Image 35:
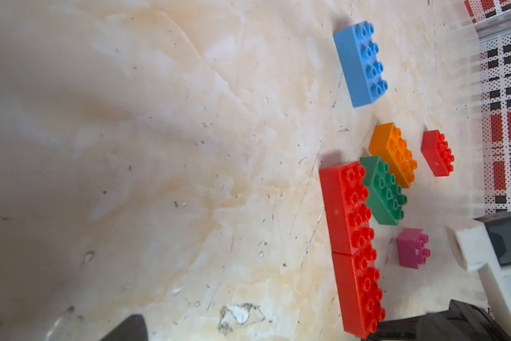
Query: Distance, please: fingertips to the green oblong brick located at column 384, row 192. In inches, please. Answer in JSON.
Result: {"value_in": 7.2}
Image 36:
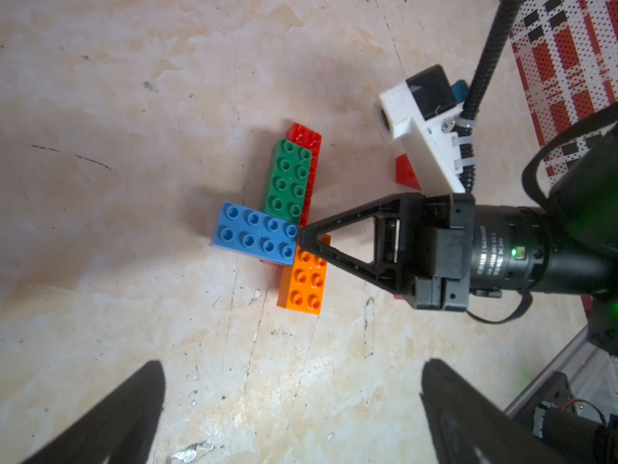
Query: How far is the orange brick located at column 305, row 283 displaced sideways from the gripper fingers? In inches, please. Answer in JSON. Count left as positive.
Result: {"left_in": -0.4}
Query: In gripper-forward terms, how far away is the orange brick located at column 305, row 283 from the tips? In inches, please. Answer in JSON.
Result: {"value_in": 4.2}
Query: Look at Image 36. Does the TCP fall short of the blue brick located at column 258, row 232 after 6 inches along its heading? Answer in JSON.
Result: {"value": false}
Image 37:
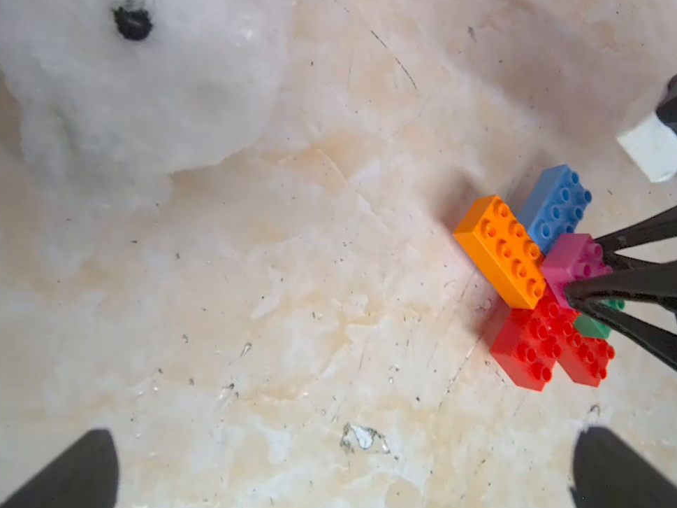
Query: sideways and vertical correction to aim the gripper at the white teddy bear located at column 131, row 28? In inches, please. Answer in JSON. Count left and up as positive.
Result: {"left_in": 2.8, "up_in": 2.4}
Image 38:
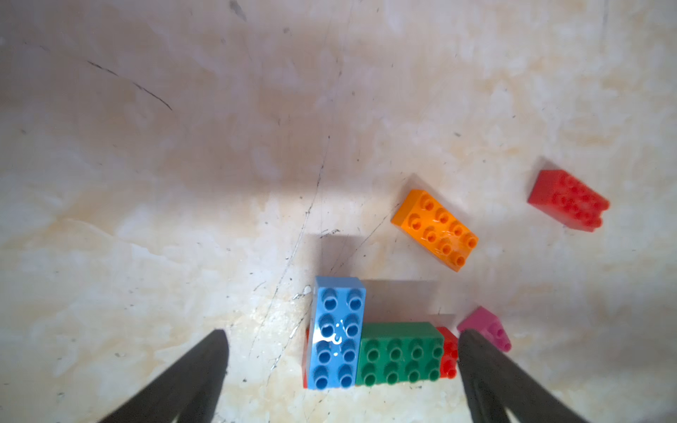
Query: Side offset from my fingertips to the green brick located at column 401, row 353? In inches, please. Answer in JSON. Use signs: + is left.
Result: {"left_in": -1.6}
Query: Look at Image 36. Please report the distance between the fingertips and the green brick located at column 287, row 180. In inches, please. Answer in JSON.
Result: {"value_in": 5.9}
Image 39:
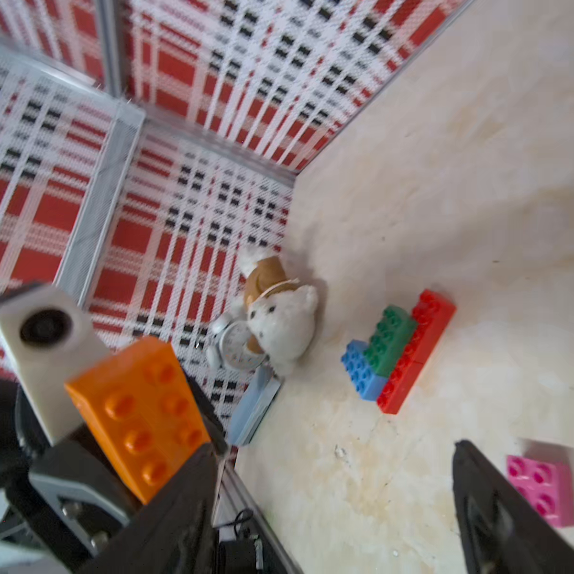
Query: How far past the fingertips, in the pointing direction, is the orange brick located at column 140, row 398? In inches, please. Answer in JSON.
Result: {"value_in": 1.0}
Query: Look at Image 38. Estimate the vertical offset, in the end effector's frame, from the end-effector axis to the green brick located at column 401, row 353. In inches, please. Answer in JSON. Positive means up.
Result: {"up_in": -2.6}
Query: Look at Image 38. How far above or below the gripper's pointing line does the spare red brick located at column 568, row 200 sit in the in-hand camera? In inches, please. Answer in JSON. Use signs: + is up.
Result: {"up_in": 0.1}
